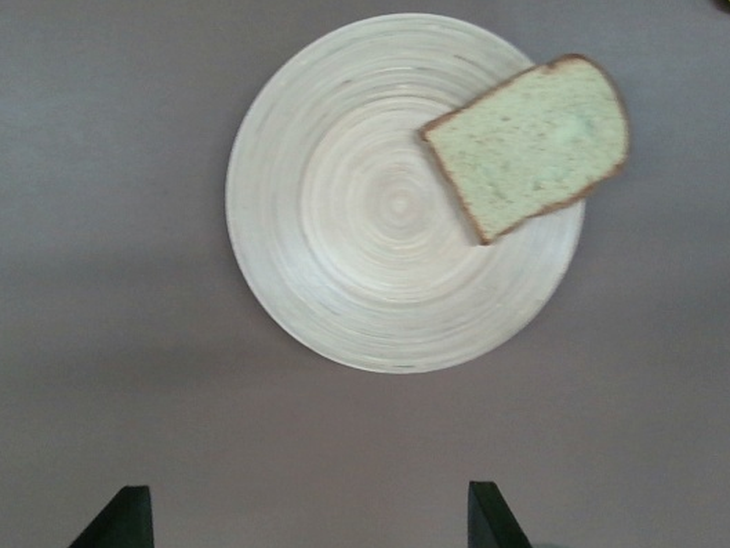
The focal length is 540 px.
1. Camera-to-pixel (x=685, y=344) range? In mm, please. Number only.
529
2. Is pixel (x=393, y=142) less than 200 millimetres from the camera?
no
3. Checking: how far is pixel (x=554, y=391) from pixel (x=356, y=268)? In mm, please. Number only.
235
